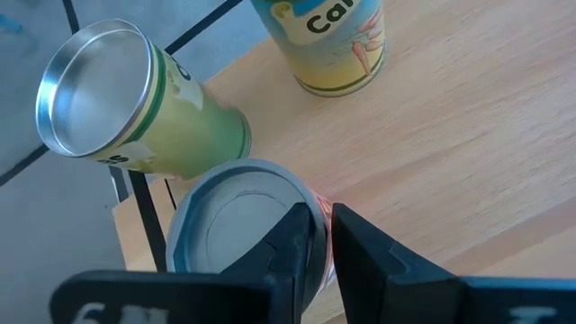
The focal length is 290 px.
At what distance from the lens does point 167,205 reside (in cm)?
22.2

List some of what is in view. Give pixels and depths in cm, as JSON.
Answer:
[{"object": "pink-labelled can", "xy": [229, 224], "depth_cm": 11.5}]

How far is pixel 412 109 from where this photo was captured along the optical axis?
17.7 centimetres

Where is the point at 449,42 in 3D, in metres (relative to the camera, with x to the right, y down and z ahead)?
(0.098, -0.075, 0.178)

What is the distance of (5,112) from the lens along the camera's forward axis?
2.05 meters

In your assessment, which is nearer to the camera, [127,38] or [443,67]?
[127,38]

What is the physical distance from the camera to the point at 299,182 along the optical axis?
0.349ft

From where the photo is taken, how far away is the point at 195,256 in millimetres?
115

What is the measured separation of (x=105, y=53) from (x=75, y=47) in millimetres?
22

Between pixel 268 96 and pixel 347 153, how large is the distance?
0.07 m

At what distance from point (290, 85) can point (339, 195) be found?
85 millimetres

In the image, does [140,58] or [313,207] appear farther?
[140,58]

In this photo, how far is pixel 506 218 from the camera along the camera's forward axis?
15.1 cm

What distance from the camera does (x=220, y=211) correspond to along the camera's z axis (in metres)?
0.12

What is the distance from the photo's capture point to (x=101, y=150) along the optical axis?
137mm

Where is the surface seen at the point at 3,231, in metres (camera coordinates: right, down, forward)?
(-1.742, 0.403, 1.751)
